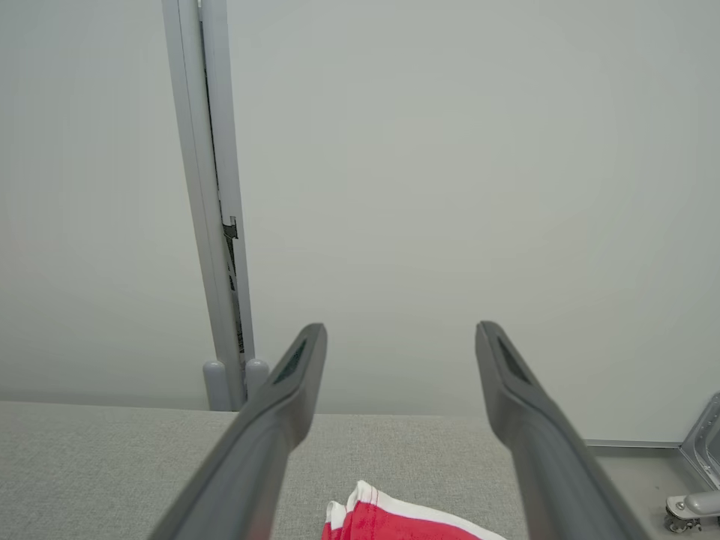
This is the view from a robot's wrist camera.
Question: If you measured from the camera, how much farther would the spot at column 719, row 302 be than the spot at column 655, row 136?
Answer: 4.8 in

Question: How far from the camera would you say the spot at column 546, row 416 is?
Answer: 2.8 in

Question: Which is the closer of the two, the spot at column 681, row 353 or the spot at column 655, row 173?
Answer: the spot at column 655, row 173

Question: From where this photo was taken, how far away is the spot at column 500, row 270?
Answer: 23.8 in

